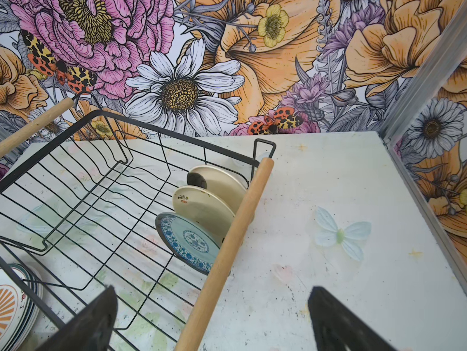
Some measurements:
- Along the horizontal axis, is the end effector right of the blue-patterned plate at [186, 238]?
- Yes.
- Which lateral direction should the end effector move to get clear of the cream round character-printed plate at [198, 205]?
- Right.
